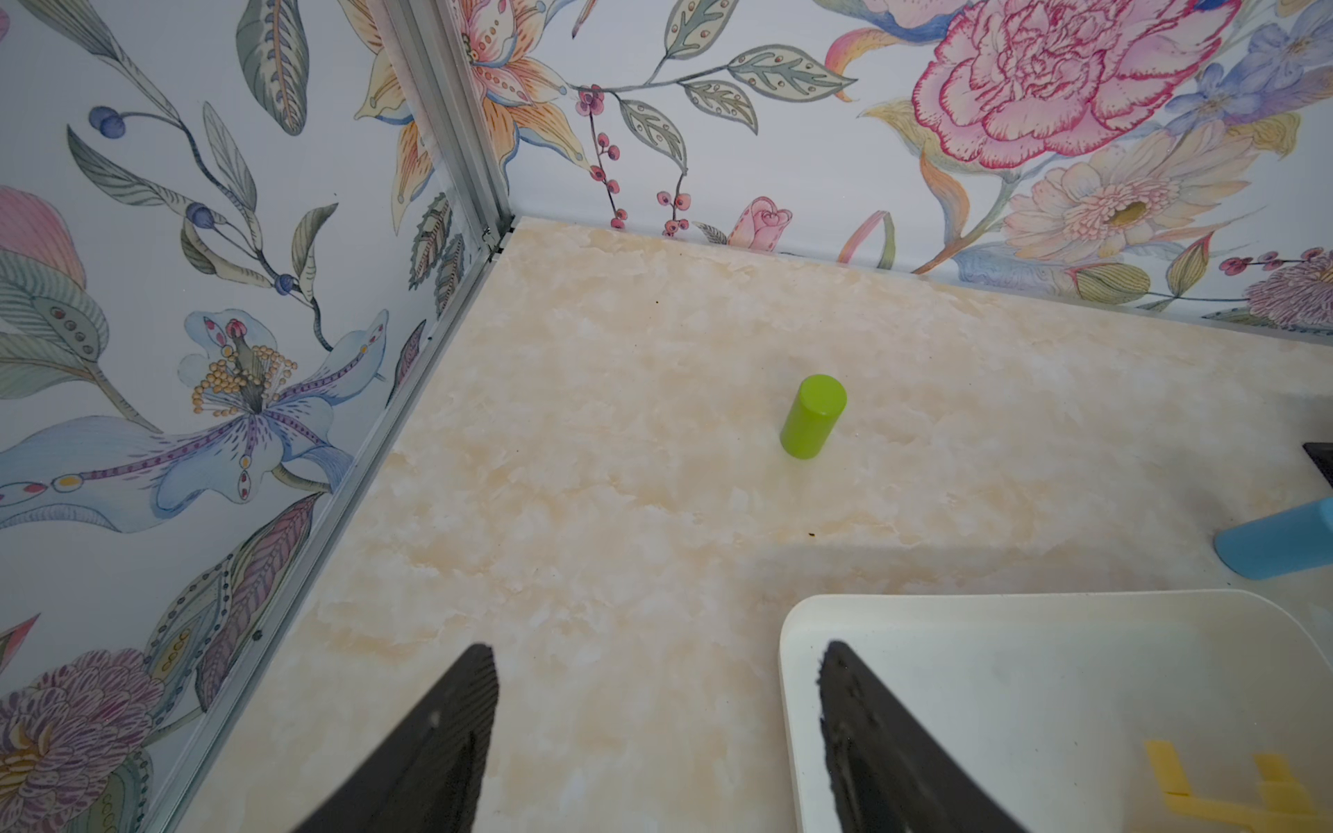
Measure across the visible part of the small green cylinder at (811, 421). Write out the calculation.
Real span ≈ 5.9 cm
Edge pixels: (796, 457), (831, 377)
Apparent span = √((831 - 796)² + (457 - 377)²) = 87 px
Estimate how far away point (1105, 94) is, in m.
0.313
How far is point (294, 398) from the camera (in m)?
0.324
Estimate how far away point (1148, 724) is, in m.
0.249
